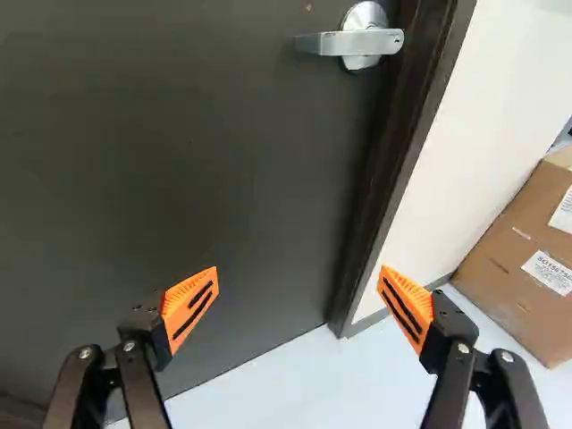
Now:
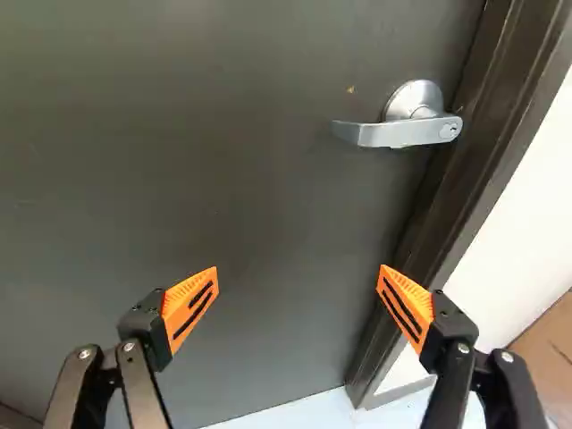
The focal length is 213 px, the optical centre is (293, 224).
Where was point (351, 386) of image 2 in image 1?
[332, 320]
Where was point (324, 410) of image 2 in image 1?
[312, 346]
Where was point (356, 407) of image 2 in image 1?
[338, 337]
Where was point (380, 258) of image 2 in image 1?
[346, 187]
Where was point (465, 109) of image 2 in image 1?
[406, 29]
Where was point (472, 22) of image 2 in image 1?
out of view
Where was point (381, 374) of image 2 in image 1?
[356, 300]
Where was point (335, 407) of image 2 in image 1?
[320, 341]
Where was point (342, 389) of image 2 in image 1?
[325, 326]
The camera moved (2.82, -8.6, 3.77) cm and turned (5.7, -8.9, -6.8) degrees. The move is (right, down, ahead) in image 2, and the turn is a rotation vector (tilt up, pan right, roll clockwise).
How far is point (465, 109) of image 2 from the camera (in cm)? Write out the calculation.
In image 1: (406, 29)
Lens distortion: small
With the camera's turn undone = (406, 29) rotated by (-5.7, 8.9, 6.8) degrees = (463, 64)
Shift in y = 64 - 109 = -45 px
Pixels from centre = 64 - 224 = -160 px
Depth = (focal length · move down - pixels from centre · move ahead) / shift = (213 · (-8.6) - (-160) · 3.77) / (-45) = (-1831.8 - (-603.2)) / (-45) = -1228.6 / (-45) = 27.3 cm
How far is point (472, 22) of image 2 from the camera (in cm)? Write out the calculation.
In image 1: out of view, so can't triangulate
Depth ≈ 23.9 cm
